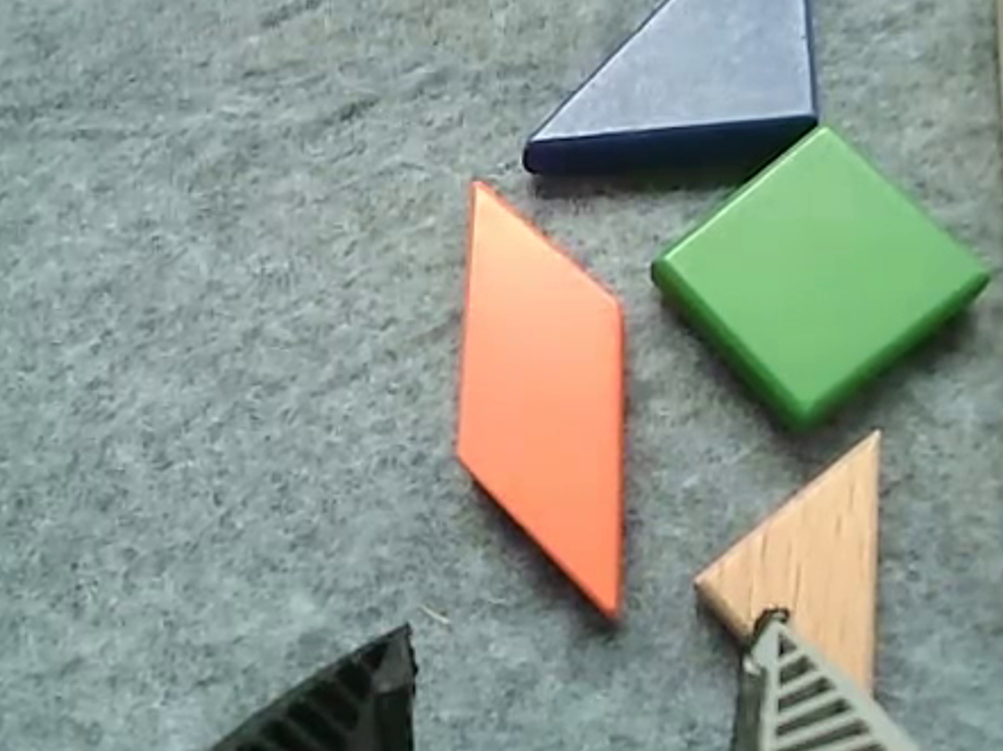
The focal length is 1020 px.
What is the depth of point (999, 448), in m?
0.153
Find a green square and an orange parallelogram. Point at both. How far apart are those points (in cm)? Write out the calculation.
Green square: at (820, 271), depth ~ 15.5 cm
Orange parallelogram: at (543, 382), depth ~ 15.9 cm
Gap across the image ~ 4.4 cm
Depth gap = 15.9 - 15.5 = 0.4 cm
Distance = sqrt(gap across the image**2 + depth gap**2) = sqrt(4.4**2 + 0.4**2) = 4.4 cm
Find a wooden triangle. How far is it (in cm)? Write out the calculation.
Location: (813, 572)
Edge pixels: (721, 557), (877, 561)
Apparent size = sqrt((877 - 721)**2 + (561 - 557)**2) = 156 px
True size ~ 2.1 cm
Distance from the camera = focal length * true size / apparent size = 1020 * 2.1 / 156 = 13.7 cm
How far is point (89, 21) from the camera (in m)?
0.207
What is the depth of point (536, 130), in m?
0.170
